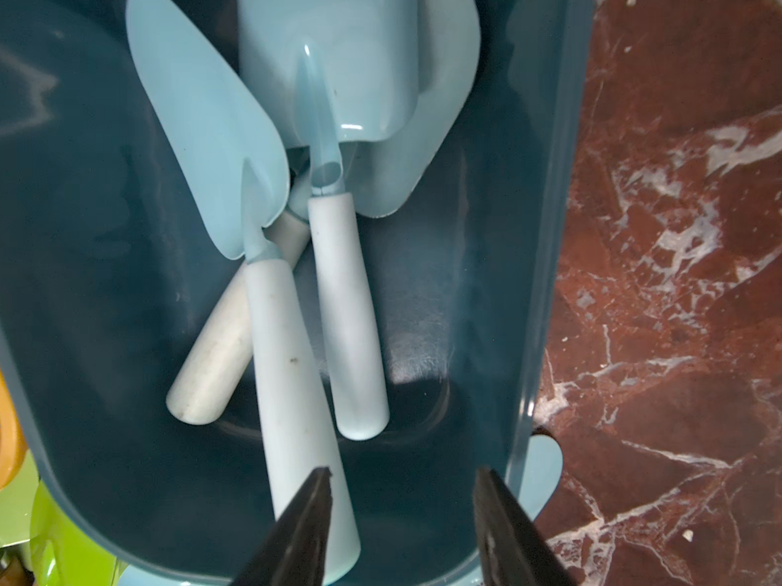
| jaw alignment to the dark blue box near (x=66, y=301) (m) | 0.124 left / 0.031 up |
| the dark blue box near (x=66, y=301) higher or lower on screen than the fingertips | higher |
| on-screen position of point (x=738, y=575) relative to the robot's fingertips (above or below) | below |
